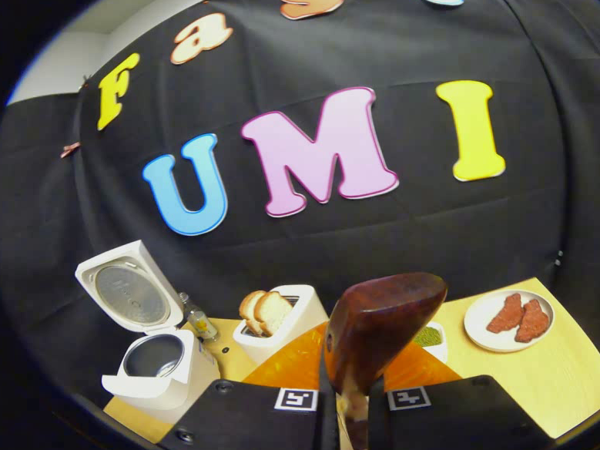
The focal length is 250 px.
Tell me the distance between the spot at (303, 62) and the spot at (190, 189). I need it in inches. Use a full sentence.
As the crow flies, the spot at (303, 62) to the spot at (190, 189) is 20.3 inches.
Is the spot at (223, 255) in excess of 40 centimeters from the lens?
Yes
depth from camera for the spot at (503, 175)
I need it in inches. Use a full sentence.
The spot at (503, 175) has a depth from the camera of 19.2 inches.
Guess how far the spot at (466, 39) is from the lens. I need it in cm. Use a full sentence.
The depth of the spot at (466, 39) is 38.2 centimeters.
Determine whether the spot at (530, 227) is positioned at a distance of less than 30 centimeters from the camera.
No
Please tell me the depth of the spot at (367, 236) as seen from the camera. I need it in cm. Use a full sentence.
The distance from the camera to the spot at (367, 236) is 63.4 centimeters.
